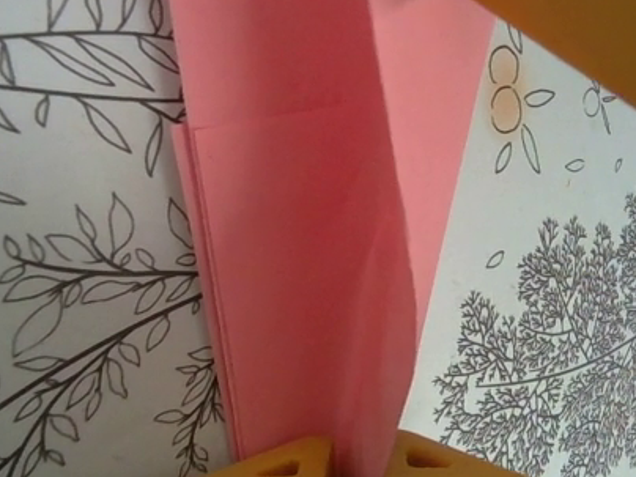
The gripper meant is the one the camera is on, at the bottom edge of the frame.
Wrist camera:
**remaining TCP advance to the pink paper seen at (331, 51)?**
0.012 m

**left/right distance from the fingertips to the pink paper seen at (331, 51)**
0.003 m left

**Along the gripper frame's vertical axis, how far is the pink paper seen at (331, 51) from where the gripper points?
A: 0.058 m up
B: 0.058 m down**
A

